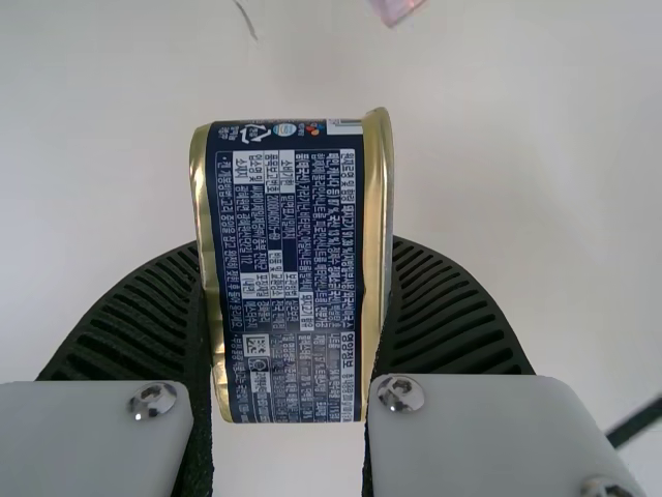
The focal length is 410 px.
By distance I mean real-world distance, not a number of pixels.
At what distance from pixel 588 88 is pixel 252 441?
1.135 ft

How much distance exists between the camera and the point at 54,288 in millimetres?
261

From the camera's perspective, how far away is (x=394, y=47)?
262 mm

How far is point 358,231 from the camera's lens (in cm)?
9.3

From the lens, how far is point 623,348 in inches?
12.45

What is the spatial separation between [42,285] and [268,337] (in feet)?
0.769

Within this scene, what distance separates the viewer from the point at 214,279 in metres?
0.095

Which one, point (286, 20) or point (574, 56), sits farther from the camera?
point (574, 56)

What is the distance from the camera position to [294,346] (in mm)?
100

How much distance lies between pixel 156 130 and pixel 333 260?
20.8 centimetres

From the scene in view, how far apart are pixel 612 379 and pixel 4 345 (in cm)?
44.3

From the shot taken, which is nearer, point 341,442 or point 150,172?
point 150,172

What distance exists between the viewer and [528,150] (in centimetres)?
28.3

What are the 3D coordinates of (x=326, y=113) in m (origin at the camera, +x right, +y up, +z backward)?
(-0.004, 0.087, -0.263)

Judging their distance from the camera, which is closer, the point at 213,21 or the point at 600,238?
the point at 213,21

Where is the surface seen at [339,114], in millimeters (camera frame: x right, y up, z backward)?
(5, 87, -264)

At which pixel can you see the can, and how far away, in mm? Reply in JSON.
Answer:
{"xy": [290, 269], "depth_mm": 95}

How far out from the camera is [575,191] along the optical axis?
0.291m
